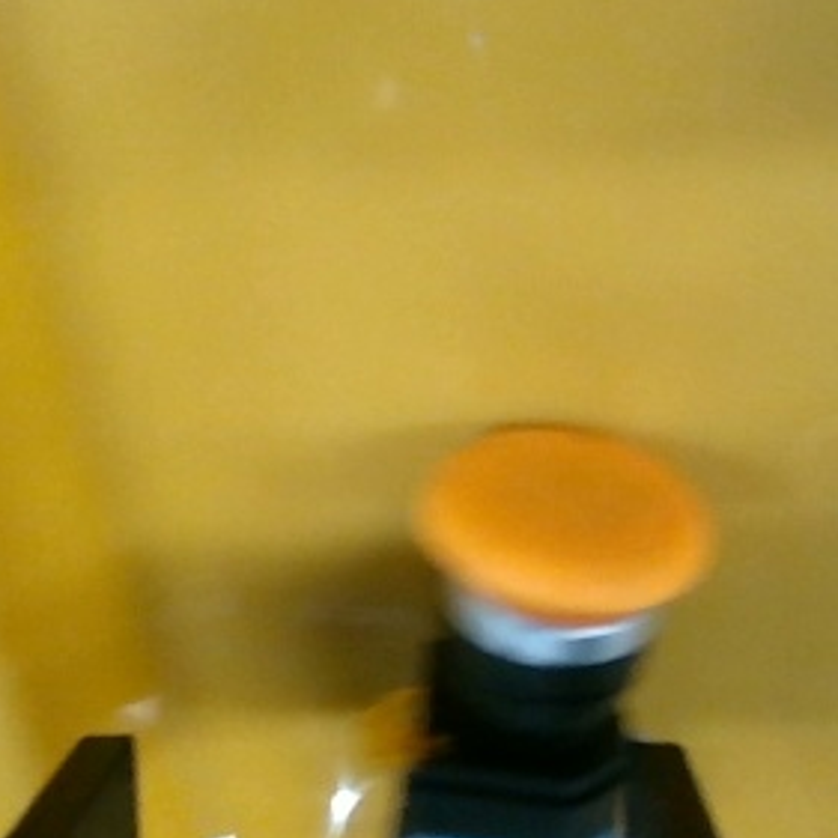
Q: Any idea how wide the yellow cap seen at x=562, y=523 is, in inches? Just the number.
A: 1.5
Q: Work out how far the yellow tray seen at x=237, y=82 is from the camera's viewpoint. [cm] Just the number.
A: 15.2
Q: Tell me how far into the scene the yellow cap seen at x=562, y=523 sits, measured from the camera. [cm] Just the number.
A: 15.1
